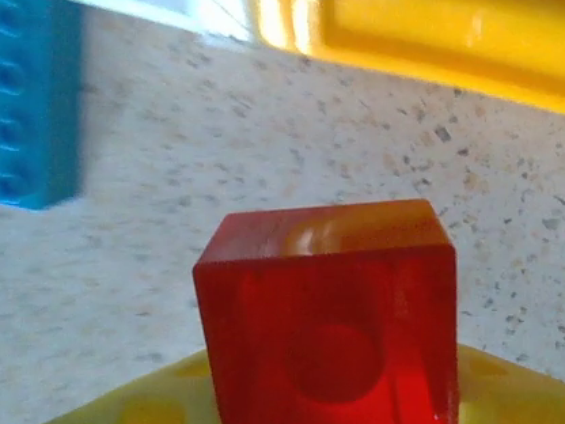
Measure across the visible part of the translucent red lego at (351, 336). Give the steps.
Actual size ≈ 3.2 cm
Opposite edges: (208, 347), (453, 329)
Size in pixels = √((453 - 208)² + (347 - 329)²) = 246 px
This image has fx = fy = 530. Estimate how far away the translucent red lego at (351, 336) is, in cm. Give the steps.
Distance = focal length · actual size / size in pixels = 530 · 3.2 / 246 = 6.9 cm
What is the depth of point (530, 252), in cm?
15.5
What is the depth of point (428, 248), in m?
0.07
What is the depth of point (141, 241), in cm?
17.6
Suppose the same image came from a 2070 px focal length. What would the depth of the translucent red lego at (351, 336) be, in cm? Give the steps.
Distance = focal length · actual size / size in pixels = 2070 · 3.2 / 246 = 26.9 cm
